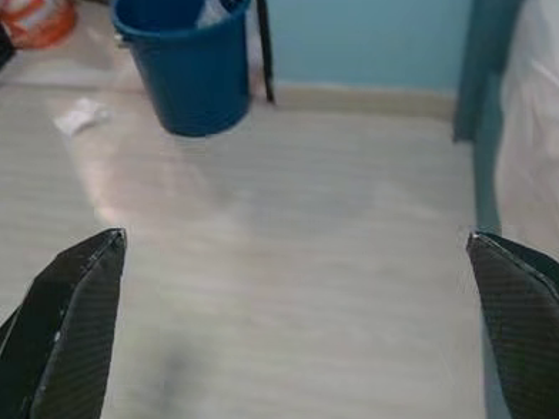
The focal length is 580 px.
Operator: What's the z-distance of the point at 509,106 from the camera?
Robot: Its depth is about 0.836 m.
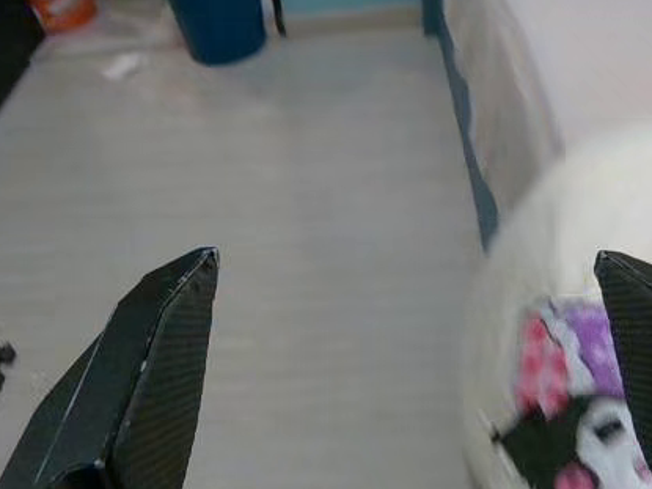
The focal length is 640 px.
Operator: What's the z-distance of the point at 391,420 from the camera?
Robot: Its depth is about 0.909 m.
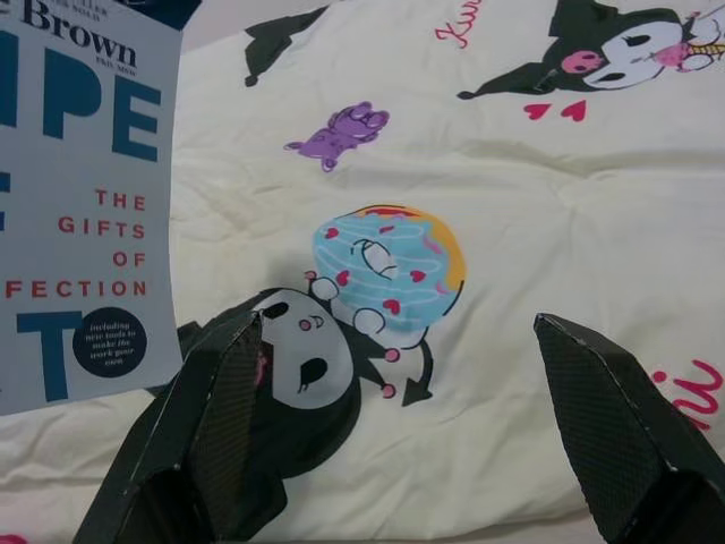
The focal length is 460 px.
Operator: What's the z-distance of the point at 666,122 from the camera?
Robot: Its depth is about 0.380 m.
